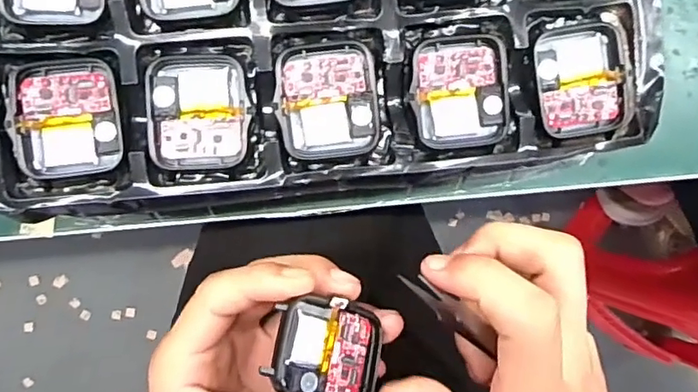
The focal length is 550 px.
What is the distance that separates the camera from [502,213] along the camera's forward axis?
103.0cm

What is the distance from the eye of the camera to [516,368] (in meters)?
0.19

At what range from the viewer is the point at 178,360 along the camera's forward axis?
0.22 meters

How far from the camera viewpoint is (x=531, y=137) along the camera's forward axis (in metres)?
0.22

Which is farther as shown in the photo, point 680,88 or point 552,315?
point 680,88

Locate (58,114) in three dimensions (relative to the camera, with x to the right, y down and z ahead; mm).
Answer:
(-106, -30, 200)

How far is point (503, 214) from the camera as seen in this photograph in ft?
3.38

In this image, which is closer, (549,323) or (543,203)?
(549,323)

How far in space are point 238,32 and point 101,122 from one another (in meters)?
0.06

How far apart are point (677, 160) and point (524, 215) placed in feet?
2.54

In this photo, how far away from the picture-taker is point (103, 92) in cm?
20.4

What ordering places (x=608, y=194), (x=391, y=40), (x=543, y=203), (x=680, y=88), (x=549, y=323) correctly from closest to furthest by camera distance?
(x=549, y=323) < (x=391, y=40) < (x=680, y=88) < (x=608, y=194) < (x=543, y=203)

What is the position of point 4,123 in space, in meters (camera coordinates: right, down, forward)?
(-0.123, -0.026, 0.194)

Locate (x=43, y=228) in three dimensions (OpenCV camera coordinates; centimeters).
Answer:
(-14.7, 1.6, 26.4)

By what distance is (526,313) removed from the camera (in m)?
0.18

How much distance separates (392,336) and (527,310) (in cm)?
5.9

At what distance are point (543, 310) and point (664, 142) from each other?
153 millimetres

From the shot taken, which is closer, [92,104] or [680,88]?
[92,104]

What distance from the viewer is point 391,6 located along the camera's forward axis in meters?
0.21

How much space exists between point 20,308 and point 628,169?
0.97 meters

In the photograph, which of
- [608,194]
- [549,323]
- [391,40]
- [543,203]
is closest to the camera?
[549,323]

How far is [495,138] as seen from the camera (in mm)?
217

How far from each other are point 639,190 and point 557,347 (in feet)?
2.63
